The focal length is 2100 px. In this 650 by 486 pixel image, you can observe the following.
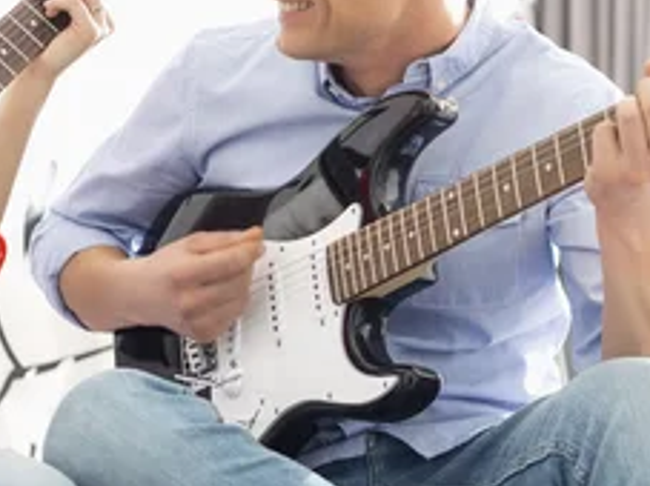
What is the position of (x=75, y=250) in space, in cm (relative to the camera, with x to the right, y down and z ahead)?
(-21, 1, 177)

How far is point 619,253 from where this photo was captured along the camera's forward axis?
4.93 ft

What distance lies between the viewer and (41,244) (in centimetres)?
182

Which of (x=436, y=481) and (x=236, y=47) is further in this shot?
(x=236, y=47)

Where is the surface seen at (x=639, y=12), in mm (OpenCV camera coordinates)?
(529, -387, 3499)

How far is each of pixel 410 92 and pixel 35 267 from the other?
1.32 ft

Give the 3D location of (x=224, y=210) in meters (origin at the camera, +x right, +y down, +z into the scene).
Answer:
(-0.08, -0.03, 1.72)

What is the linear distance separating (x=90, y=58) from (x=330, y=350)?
1.20 metres

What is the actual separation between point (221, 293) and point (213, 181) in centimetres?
14

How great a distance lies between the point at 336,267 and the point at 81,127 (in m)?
1.14

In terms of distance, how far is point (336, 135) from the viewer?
5.53ft

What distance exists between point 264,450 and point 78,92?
1305 mm

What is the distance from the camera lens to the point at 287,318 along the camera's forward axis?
1650mm

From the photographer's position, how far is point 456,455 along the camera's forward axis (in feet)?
5.02

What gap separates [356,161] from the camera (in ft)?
5.40

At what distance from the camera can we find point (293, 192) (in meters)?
1.69

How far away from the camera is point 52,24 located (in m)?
1.78

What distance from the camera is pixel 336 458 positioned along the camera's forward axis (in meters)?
1.61

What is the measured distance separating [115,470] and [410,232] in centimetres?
29
